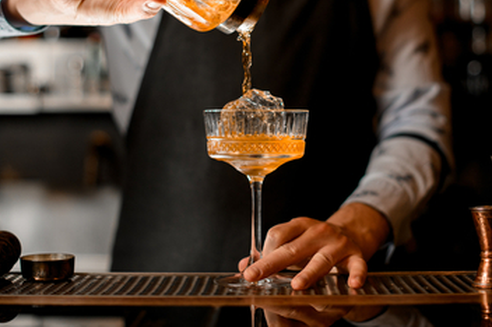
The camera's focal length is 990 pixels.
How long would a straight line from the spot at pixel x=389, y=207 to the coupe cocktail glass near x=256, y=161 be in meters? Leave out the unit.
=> 0.267
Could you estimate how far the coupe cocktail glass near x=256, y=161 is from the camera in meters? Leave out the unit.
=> 0.958
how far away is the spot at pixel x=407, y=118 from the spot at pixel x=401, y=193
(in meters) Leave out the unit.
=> 0.155
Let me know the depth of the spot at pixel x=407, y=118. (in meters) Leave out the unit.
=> 1.316
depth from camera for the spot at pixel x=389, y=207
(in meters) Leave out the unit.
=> 1.162
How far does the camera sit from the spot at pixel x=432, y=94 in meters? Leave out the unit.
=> 1.325
